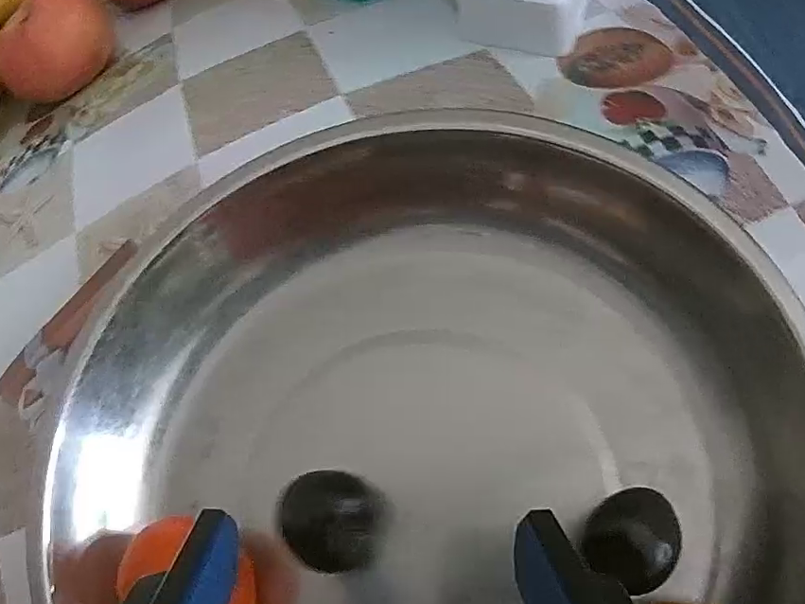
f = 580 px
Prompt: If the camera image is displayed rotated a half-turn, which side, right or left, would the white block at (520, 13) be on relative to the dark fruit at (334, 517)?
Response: left

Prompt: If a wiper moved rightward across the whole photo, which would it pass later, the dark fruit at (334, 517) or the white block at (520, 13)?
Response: the white block

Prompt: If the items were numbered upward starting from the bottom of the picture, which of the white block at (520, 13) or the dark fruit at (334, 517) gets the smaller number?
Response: the dark fruit

